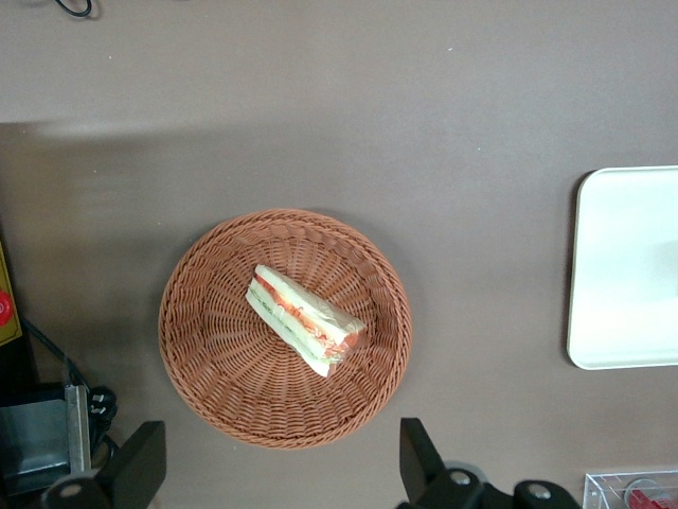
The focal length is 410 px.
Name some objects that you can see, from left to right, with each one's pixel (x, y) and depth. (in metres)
1. red emergency stop button: [6, 311], 0.470 m
2. brown wicker basket: [219, 356], 0.518 m
3. wrapped sandwich: [323, 334], 0.409 m
4. white tray: [624, 303], 0.539 m

